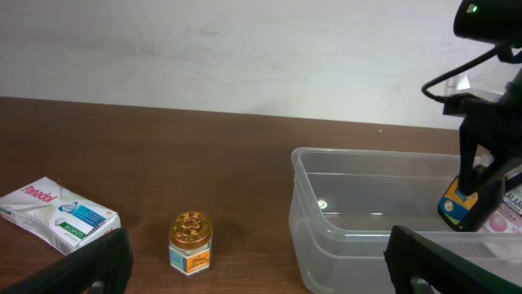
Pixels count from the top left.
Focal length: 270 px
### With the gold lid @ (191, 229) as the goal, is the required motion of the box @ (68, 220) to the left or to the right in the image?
right

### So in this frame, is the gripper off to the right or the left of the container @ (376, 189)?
left

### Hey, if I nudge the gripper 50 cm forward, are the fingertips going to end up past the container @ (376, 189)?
yes

